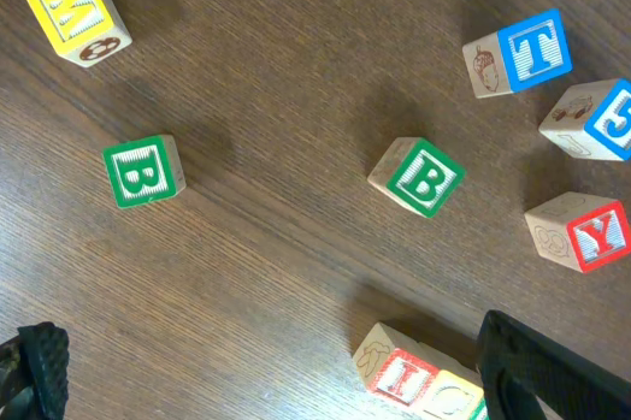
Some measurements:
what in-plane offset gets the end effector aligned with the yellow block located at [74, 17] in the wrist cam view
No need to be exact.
8 cm left, 7 cm up

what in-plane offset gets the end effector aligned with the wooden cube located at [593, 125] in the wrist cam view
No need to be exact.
16 cm right, 2 cm up

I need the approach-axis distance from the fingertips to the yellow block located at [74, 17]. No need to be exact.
approx. 12 cm

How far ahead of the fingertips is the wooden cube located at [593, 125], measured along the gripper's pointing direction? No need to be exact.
approx. 12 cm

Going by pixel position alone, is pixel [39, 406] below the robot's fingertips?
yes

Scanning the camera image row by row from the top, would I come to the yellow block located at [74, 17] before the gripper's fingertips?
yes

